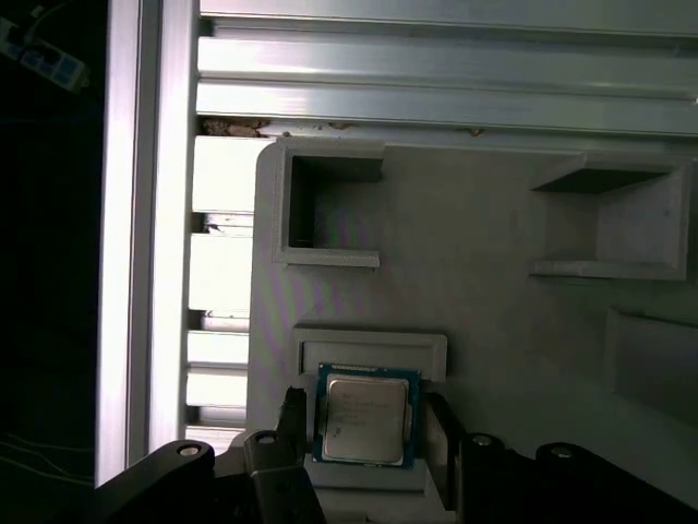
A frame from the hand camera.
(1) Estimate, in the real 3D scene, the distance from the spot at pixel (333, 173) to the spot at pixel (147, 115). No need to be exact. Tell me briefly.
Solution: approx 9 centimeters
(2) Find the distance between the spot at pixel (236, 107) and the camera. No need to be exact. Tell me briefly.
Solution: Somewhere near 18 centimeters.
(3) Would you say the spot at pixel (333, 173) is behind the spot at pixel (220, 332), depth-wise, from the camera's view? Reply YES or NO.
Solution: NO
(4) Distance of the spot at pixel (220, 332) relative to the spot at pixel (57, 241)? No need to be exact. Answer in a sentence.
Solution: That's roughly 105 centimeters.
(5) Identify whichever of the spot at pixel (147, 115) and the spot at pixel (57, 241) lies farther from the camera. Answer in a sentence.
Solution: The spot at pixel (57, 241) is further.
(6) camera to the spot at pixel (532, 205) distance pls
No need to be exact. Answer in a sentence.
Solution: The camera is 17 centimeters from the spot at pixel (532, 205).
(7) The spot at pixel (324, 119) — depth? No need to be exact. Tell me briefly.
Solution: Somewhere near 18 centimeters.
(8) What's the spatial distance between the spot at pixel (324, 119) and the spot at pixel (236, 107)? No need to be exact. Answer in a sentence.
Solution: I get 4 centimeters.
